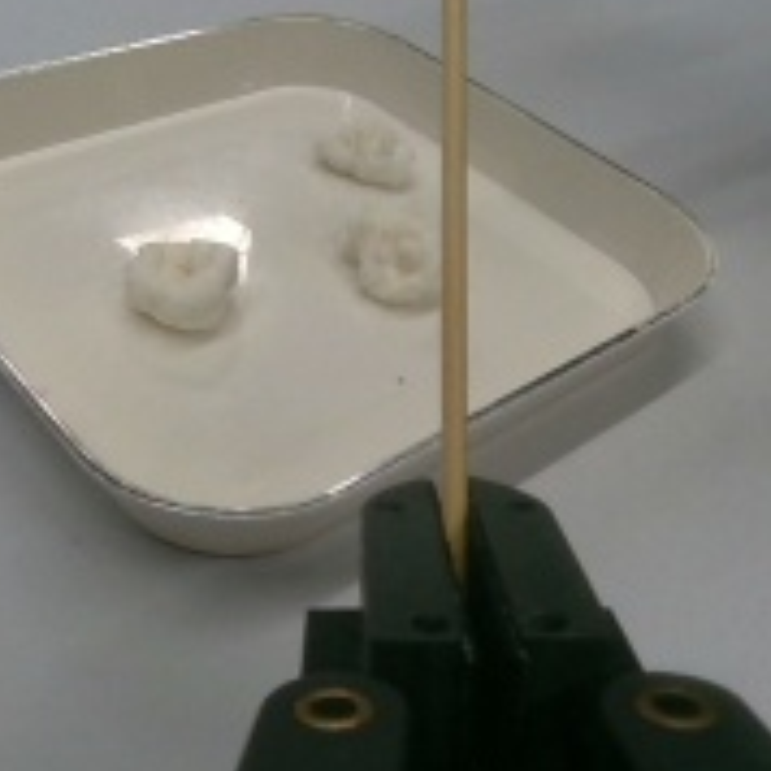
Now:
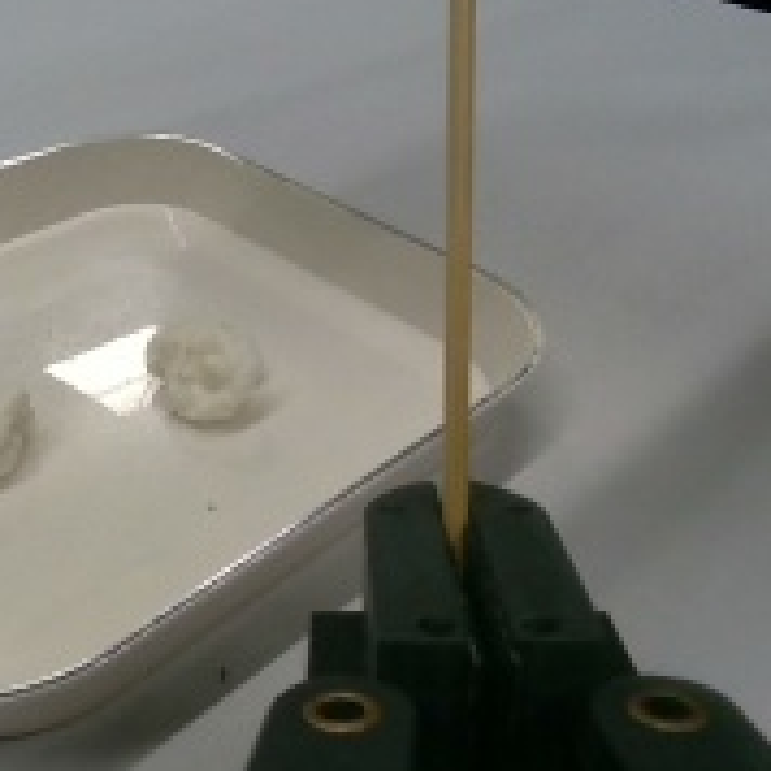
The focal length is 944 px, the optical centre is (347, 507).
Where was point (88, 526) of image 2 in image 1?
[291, 383]
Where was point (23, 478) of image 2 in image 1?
[230, 332]
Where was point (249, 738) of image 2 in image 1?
hidden
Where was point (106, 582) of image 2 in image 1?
[309, 434]
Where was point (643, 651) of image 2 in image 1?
out of view
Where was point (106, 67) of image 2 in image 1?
out of view
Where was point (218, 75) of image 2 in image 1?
out of view
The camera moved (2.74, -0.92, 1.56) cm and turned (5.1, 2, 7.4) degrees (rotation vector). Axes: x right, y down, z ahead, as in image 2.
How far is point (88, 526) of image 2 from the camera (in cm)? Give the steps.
Match in image 1: (291, 383)
Lens distortion: small
Without the rotation = (291, 383) rotated by (-5.1, -2, -7.4) degrees = (248, 478)
Disparity in x = 248 - 88 = 160 px
Pixels from centre = 248 - 347 = -99 px
Depth = (focal length * move right - pixels from centre * move ahead) / disparity = (944 * 2.74 - (-99) * 1.56) / 160 = (2586.56 - (-154.44)) / 160 = 2741 / 160 = 17.1 cm
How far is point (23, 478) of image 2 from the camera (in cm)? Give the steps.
Match in image 1: (230, 332)
Lens distortion: small
Without the rotation = (230, 332) rotated by (-5.1, -2, -7.4) degrees = (182, 435)
Disparity in x = 182 - 23 = 159 px
Pixels from centre = 182 - 347 = -165 px
Depth = (focal length * move right - pixels from centre * move ahead) / disparity = (944 * 2.74 - (-165) * 1.56) / 159 = (2586.56 - (-257.4)) / 159 = 2843.96 / 159 = 17.9 cm
